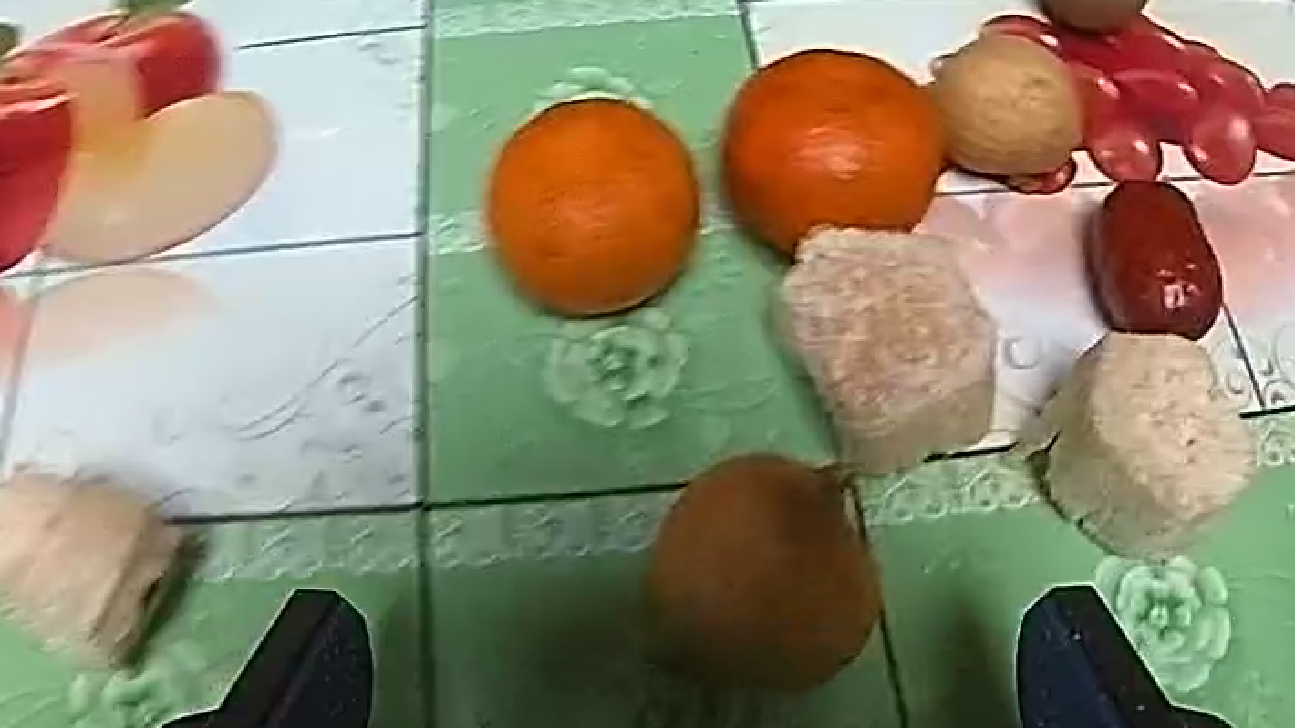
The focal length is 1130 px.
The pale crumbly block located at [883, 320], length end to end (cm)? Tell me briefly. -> 3.3 cm end to end.
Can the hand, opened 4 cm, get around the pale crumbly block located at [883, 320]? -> Yes
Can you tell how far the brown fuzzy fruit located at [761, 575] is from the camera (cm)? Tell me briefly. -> Approximately 11.9 cm.
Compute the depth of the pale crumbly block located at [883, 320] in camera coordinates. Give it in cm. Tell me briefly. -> It's roughly 14.5 cm from the lens.
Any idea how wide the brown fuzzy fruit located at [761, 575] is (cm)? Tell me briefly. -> I'd estimate 2.6 cm.
